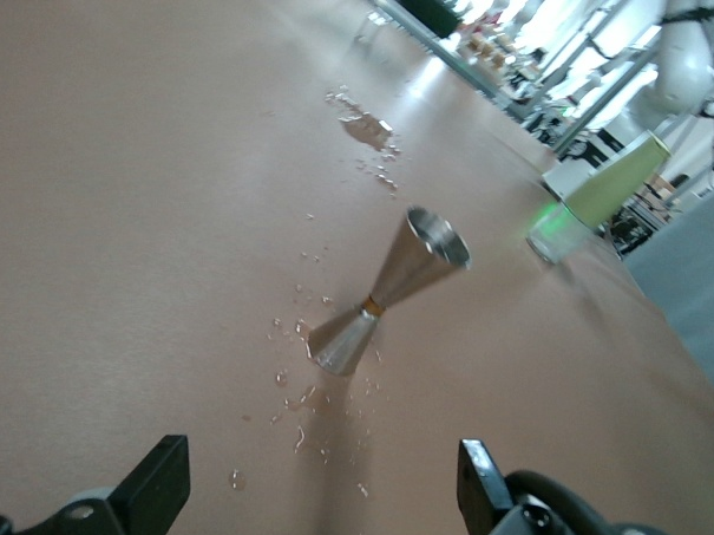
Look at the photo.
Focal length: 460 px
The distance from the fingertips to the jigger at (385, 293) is 129 mm.
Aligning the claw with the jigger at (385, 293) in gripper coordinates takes 30 mm to the right and 49 mm up.
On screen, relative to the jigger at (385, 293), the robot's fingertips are lower.
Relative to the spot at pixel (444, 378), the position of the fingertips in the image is lower.
